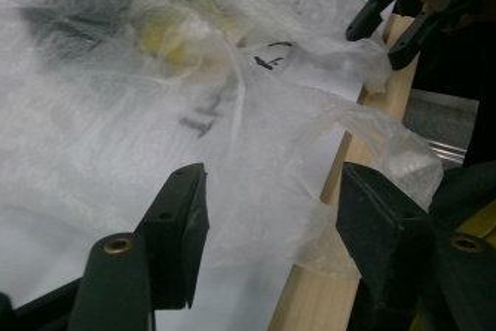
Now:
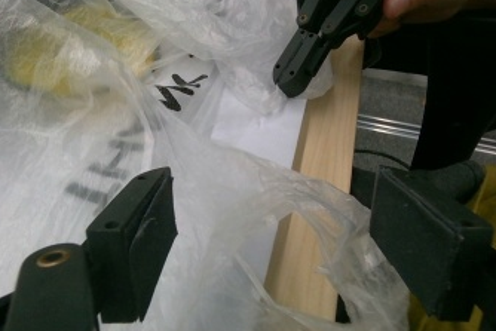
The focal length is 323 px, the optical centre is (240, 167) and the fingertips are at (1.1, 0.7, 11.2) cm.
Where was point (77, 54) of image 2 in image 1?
[195, 23]
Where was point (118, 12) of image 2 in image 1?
[218, 9]
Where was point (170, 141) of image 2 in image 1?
[258, 87]
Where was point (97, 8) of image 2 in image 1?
[204, 3]
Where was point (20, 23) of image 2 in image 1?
[158, 3]
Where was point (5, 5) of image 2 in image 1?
out of view
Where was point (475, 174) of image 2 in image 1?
out of view
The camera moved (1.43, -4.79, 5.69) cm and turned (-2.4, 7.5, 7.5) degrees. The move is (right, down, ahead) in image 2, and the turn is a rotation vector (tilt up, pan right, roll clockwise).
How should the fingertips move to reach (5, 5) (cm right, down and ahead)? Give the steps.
In image 1: out of view, so can't triangulate
Depth by eye ≈ 16.9 cm
Right of the camera ≈ -12.5 cm
Down from the camera ≈ -8.6 cm
From the fingertips = (right, down, depth) − fingertips = (-12.5, -8.6, 16.9) − (1.1, 0.7, 11.2) = (-13.6, -9.3, 5.7) cm
Is that point where the fingertips would close? no
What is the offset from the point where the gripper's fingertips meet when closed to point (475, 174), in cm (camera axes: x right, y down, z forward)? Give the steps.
In image 1: out of view, so can't triangulate
Depth by eye ≈ 25.3 cm
Right of the camera ≈ 18.7 cm
Down from the camera ≈ 0.6 cm
From the fingertips = (right, down, depth) − fingertips = (18.7, 0.6, 25.3) − (1.1, 0.7, 11.2) = (17.6, -0.1, 14.1) cm
Is that point where the fingertips would close? no
